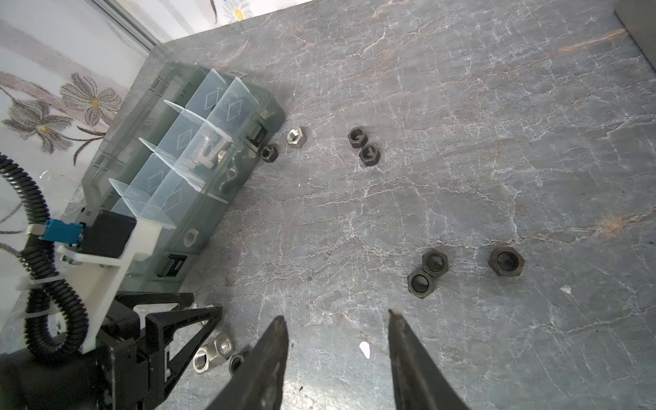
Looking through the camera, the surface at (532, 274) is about 0.184 m away.
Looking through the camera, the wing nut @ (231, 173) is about 0.302 m away.
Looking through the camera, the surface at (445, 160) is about 0.239 m away.
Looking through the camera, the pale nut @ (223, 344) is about 0.252 m away.
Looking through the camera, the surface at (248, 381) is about 0.062 m away.
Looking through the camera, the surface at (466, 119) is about 0.245 m away.
